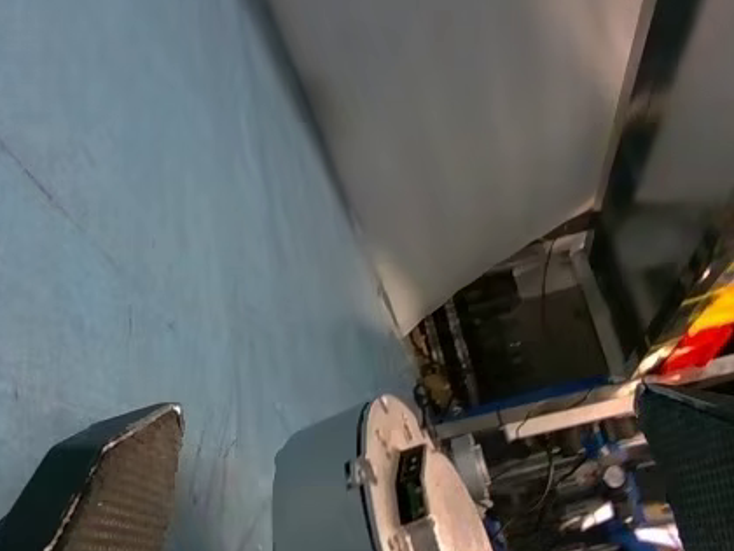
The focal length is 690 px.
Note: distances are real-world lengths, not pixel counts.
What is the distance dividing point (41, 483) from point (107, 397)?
10.7cm

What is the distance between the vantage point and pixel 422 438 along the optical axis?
0.21 metres

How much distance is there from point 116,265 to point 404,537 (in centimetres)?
11.8

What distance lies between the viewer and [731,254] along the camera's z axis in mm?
743

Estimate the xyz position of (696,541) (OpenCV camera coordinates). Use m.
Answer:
(0.043, 0.035, 0.088)

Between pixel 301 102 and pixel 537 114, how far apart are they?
289 millimetres

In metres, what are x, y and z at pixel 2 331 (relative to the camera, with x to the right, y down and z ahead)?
(-0.076, 0.012, 0.140)

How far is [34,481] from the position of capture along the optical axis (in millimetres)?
72

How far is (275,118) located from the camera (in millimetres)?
540

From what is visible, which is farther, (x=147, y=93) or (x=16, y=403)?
(x=147, y=93)

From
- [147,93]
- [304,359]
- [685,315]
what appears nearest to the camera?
[147,93]

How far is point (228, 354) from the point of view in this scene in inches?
11.02

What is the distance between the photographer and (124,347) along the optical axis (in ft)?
0.63

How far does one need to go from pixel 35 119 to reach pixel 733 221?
71.3 cm

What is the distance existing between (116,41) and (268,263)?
0.540ft

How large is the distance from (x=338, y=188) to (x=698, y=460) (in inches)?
29.73

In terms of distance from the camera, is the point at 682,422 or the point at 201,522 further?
the point at 201,522

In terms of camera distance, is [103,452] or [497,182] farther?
[497,182]

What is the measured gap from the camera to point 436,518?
14.5 centimetres

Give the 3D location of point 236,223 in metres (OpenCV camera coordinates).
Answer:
(-0.066, -0.026, 0.350)

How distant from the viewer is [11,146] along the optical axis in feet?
0.54

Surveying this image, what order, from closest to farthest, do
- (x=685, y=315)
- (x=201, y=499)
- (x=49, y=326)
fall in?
(x=49, y=326) → (x=201, y=499) → (x=685, y=315)

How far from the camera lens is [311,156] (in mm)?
684
